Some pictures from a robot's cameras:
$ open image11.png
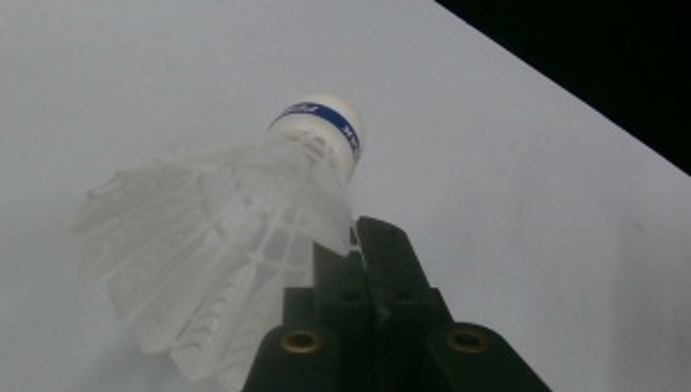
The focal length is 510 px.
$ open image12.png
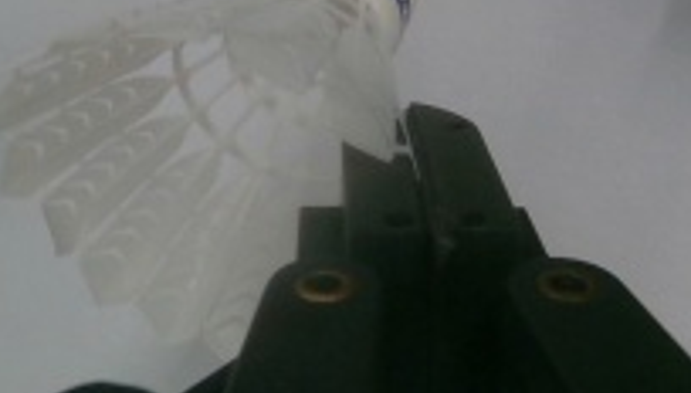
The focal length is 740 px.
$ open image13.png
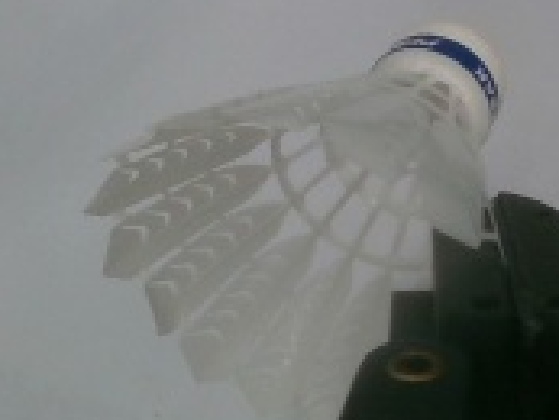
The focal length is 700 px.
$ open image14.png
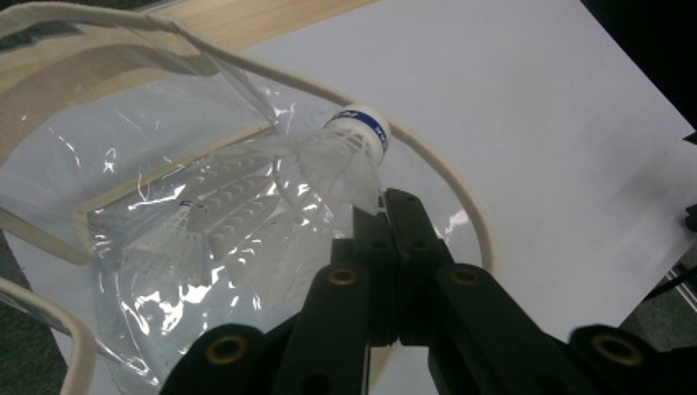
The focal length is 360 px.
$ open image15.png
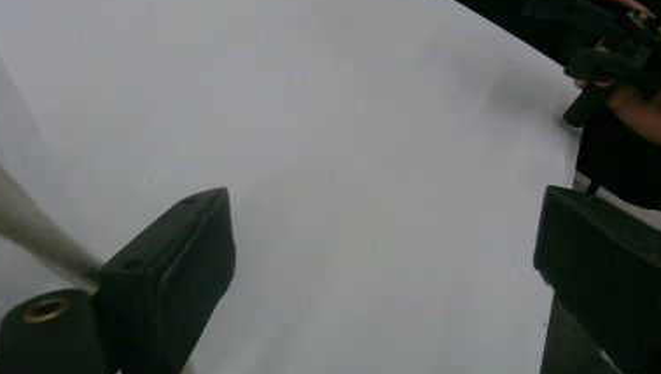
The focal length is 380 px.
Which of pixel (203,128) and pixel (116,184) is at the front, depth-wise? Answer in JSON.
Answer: {"value": "pixel (116,184)"}
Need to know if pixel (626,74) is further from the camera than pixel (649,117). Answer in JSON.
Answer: {"value": false}
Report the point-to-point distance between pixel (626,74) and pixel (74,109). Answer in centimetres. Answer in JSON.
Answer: {"value_cm": 38.8}
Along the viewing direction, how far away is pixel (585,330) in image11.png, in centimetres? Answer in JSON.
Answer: {"value_cm": 21.5}
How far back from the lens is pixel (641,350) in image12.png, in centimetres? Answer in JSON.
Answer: {"value_cm": 6.4}
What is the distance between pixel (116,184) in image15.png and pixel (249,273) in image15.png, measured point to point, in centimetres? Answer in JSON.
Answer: {"value_cm": 8.9}
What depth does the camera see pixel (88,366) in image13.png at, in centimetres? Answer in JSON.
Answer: {"value_cm": 29.5}
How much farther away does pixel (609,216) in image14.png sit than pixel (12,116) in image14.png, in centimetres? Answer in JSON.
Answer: {"value_cm": 23.6}
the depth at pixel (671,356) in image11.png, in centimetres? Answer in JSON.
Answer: {"value_cm": 22.8}
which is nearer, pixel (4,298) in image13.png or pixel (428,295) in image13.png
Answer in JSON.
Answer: {"value": "pixel (428,295) in image13.png"}
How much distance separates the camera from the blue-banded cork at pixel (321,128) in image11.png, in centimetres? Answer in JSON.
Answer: {"value_cm": 12.9}
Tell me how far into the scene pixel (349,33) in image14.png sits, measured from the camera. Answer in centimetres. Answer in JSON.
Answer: {"value_cm": 44.3}
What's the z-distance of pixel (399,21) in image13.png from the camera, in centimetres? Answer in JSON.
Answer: {"value_cm": 37.7}
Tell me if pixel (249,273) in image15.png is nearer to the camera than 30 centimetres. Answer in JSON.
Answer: {"value": true}
